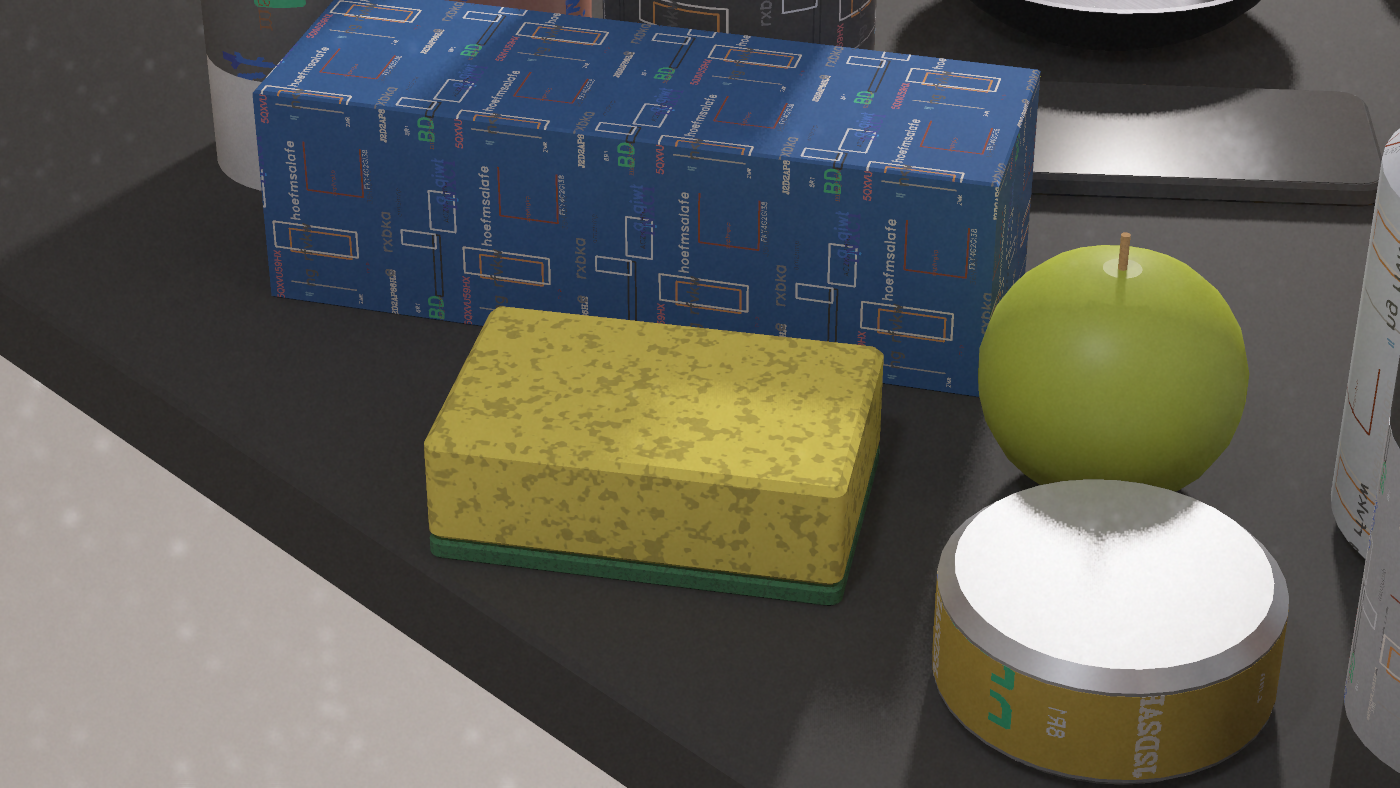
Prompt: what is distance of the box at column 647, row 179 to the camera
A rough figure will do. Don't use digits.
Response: Eighty centimetres

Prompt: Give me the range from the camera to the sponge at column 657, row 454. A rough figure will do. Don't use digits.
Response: Seventy-two centimetres

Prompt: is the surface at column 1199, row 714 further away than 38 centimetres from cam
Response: Yes

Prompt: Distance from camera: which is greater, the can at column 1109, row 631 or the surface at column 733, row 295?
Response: The surface at column 733, row 295

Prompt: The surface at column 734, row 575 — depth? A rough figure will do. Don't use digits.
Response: Seventy-three centimetres

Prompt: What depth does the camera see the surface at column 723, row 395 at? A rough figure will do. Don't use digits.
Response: Seventy-four centimetres

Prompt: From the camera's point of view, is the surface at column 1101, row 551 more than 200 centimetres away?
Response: No

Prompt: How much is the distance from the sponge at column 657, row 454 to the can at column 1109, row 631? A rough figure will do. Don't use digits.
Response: Thirteen centimetres

